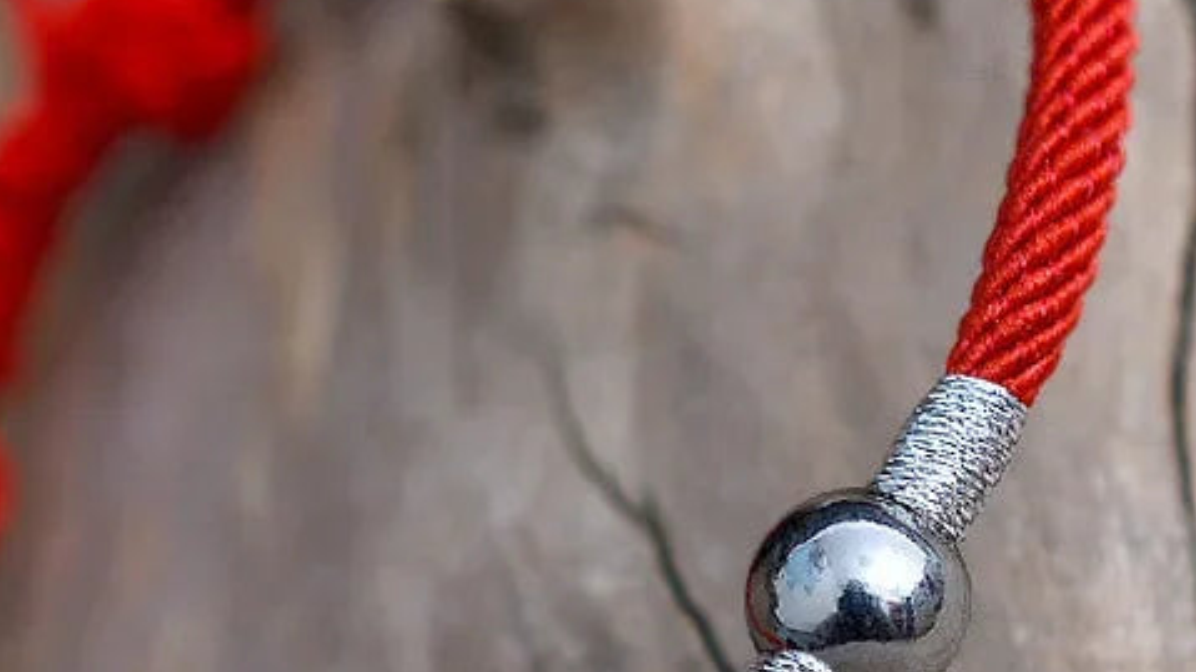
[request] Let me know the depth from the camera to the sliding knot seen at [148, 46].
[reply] 15.8 centimetres
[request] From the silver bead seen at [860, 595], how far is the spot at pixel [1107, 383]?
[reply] 1.8 centimetres
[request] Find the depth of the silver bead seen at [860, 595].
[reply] 12.0 centimetres
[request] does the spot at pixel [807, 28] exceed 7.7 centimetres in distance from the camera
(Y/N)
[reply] Y
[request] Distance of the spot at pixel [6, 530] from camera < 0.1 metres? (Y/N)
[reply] N
